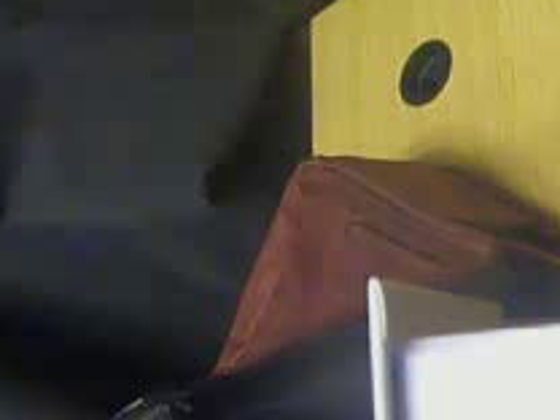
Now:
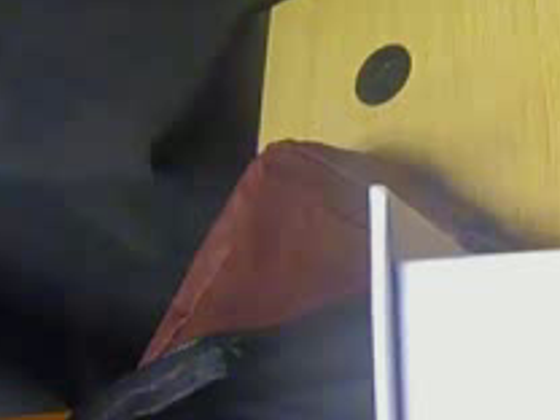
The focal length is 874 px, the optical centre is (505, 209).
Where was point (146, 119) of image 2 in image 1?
[198, 151]
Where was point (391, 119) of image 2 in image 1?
[438, 120]
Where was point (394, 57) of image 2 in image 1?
[435, 53]
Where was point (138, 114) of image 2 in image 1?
[190, 147]
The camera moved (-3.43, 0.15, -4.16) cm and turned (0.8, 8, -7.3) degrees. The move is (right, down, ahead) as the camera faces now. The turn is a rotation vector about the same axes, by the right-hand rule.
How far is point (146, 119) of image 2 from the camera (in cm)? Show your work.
Match in image 1: (198, 151)
Lens distortion: too large to triangulate
Depth ≈ 73.3 cm
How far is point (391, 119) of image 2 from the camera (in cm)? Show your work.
Match in image 1: (438, 120)
Lens distortion: too large to triangulate
Depth ≈ 64.1 cm
